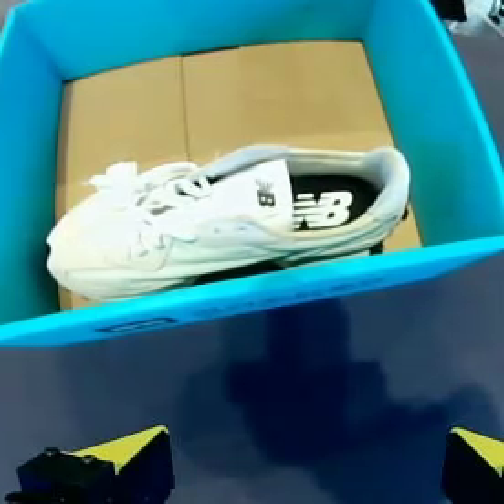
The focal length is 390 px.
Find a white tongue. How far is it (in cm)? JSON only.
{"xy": [258, 192], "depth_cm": 24.4}
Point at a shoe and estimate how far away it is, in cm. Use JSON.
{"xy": [161, 229], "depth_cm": 23.8}
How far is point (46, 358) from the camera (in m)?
0.30
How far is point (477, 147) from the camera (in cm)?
24.9
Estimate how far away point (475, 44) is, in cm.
43.0
